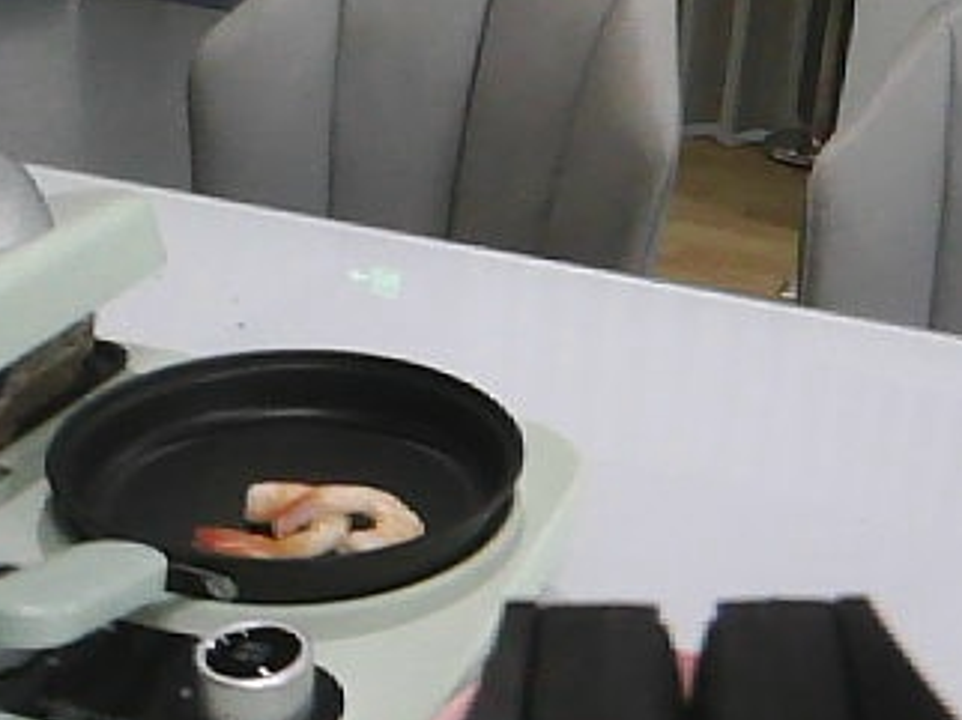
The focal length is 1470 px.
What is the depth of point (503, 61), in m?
1.42
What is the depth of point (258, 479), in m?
0.55
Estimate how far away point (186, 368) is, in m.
0.58
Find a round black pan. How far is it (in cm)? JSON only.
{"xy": [153, 464], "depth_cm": 55.1}
